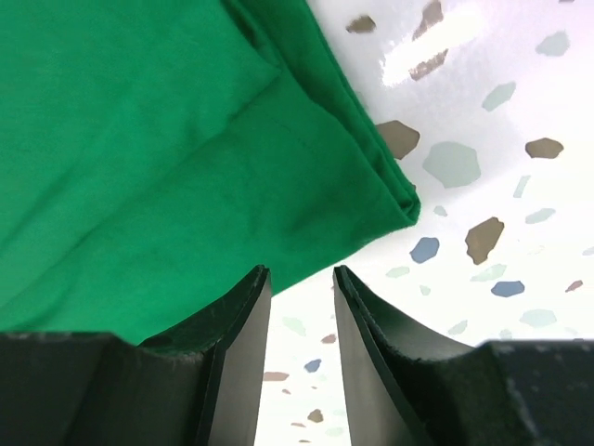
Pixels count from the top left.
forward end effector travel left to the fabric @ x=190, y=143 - 29 mm
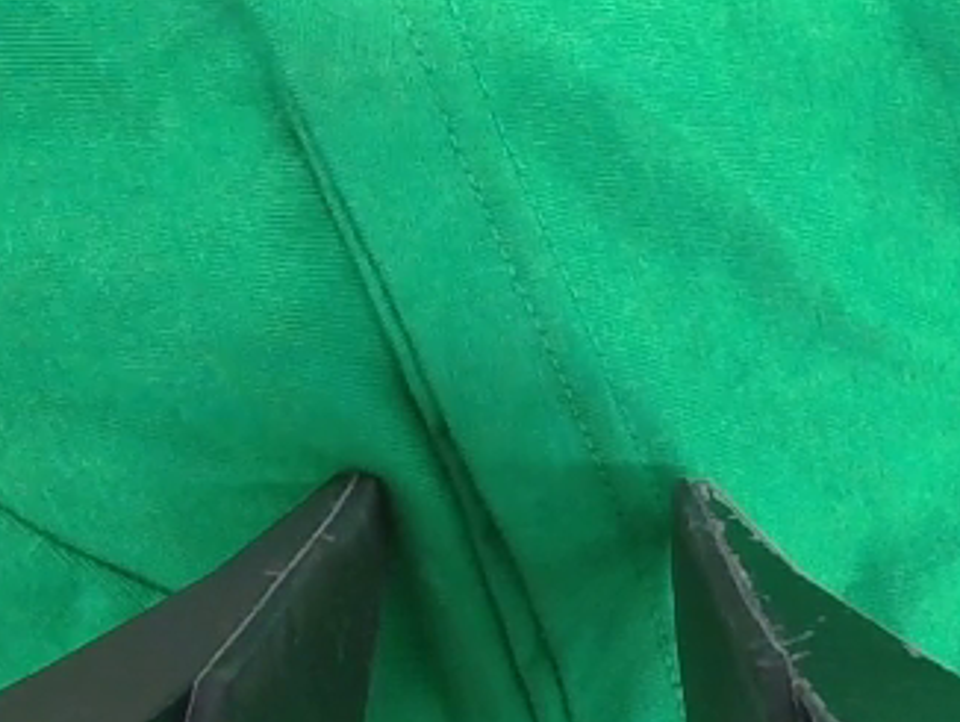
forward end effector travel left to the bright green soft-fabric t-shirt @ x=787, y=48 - 48 mm
